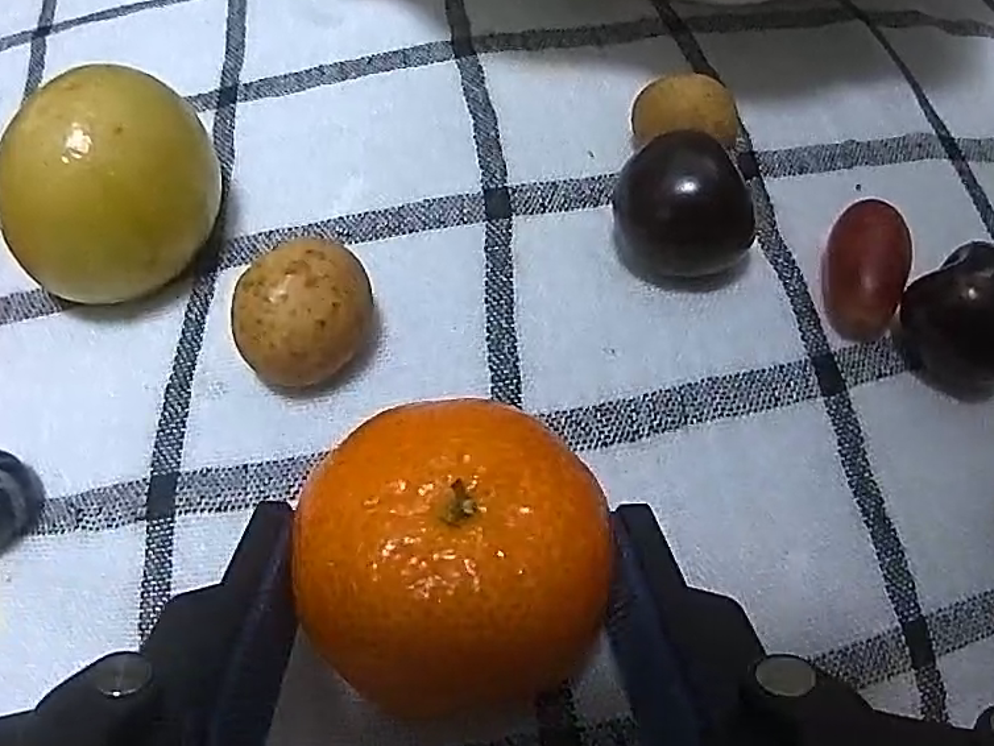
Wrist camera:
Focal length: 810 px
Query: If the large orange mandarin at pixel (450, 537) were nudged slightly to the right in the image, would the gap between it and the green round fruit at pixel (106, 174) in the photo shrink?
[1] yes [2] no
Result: 2
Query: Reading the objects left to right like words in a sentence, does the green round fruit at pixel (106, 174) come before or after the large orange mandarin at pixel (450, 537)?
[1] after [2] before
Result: 2
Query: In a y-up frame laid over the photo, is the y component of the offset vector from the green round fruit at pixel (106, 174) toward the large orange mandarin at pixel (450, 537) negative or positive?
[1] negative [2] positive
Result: 1
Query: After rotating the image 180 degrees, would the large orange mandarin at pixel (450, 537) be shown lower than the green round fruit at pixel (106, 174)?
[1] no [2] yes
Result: 1
